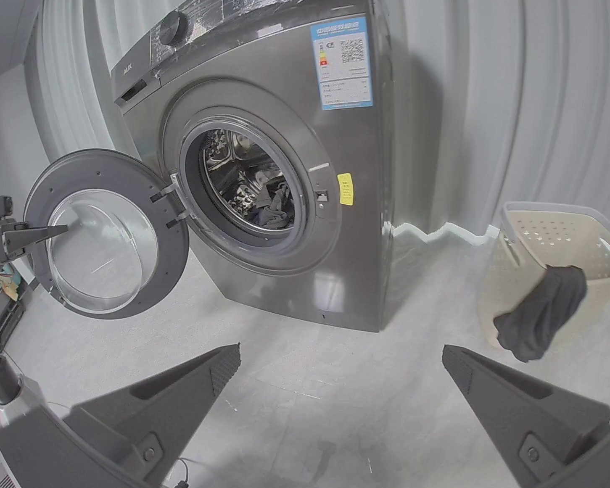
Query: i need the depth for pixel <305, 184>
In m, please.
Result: 0.366 m
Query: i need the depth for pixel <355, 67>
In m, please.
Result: 0.210 m
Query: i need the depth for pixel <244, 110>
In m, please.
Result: 0.316 m
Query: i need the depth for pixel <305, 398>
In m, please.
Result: 0.527 m
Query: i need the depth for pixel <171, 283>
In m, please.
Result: 0.589 m
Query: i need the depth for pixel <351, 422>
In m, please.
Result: 0.449 m
